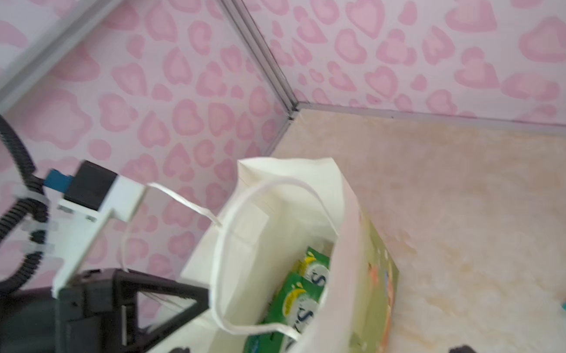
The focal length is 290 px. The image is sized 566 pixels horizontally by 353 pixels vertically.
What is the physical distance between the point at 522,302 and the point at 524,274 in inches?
1.33

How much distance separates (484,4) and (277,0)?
37.4 centimetres

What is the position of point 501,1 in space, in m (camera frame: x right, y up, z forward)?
(0.288, 0.214, 0.366)

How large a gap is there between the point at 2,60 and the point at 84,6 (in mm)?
132

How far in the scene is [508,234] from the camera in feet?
1.199

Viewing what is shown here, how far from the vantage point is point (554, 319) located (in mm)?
293

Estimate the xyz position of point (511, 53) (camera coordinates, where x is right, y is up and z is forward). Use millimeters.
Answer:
(334, 168, 402)

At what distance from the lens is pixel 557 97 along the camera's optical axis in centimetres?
40.1

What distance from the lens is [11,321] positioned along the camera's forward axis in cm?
20.7

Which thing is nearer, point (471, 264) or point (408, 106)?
point (471, 264)

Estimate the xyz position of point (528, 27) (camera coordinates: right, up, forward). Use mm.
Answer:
(328, 186, 365)

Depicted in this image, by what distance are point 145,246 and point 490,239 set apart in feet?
2.138

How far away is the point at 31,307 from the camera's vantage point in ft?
0.698

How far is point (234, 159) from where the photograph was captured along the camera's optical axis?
767 millimetres

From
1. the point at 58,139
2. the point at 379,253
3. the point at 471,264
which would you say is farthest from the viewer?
the point at 58,139

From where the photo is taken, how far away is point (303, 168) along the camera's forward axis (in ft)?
0.850

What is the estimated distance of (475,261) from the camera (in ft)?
1.209

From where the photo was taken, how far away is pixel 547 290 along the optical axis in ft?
1.017

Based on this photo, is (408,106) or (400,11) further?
(408,106)

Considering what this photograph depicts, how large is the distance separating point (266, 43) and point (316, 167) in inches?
22.06

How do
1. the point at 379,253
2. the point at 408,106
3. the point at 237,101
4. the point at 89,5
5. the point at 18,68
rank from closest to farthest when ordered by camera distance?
the point at 379,253 < the point at 18,68 < the point at 89,5 < the point at 408,106 < the point at 237,101

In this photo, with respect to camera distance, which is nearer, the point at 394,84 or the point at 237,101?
the point at 394,84
